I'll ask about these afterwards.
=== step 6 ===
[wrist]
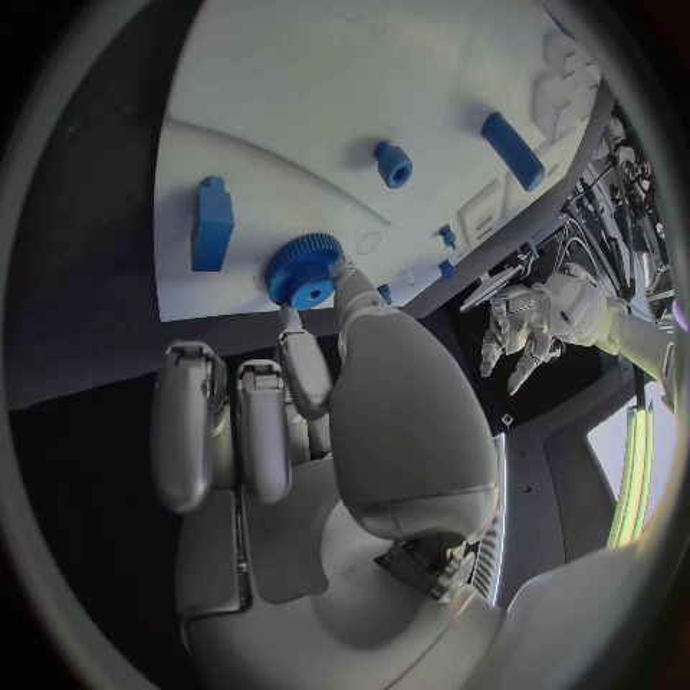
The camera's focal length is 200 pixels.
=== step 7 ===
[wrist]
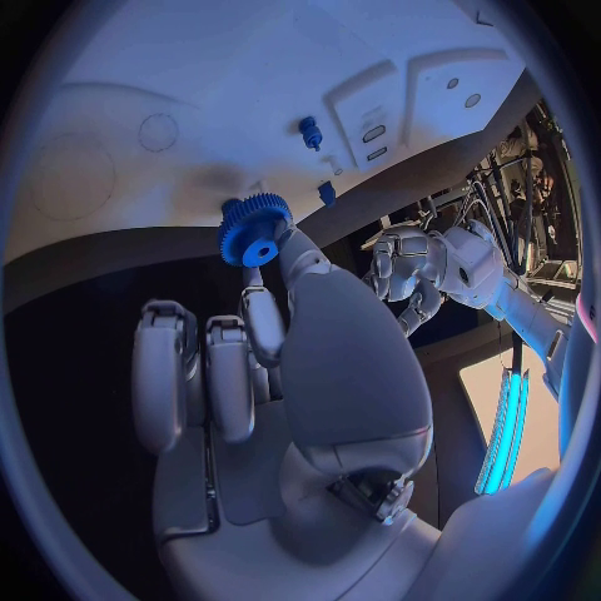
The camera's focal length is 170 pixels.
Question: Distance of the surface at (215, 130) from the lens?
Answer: 7.7 cm

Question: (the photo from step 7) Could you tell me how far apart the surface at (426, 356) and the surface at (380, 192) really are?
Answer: 275.9 cm

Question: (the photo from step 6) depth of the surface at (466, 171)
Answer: 9.5 cm

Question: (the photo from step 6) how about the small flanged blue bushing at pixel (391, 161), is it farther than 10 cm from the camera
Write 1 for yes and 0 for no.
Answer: 0

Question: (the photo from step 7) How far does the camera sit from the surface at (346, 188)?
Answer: 23.1 cm

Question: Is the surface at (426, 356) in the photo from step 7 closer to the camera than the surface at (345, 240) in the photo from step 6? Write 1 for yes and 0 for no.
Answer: 0

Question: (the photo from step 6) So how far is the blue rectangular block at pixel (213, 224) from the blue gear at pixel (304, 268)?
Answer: 6.7 cm

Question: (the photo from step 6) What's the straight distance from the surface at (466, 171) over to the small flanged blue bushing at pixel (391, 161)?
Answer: 8.4 cm

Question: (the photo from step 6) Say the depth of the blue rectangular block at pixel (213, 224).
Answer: 5.0 cm

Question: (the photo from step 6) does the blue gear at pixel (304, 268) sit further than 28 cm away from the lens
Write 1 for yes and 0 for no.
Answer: 0

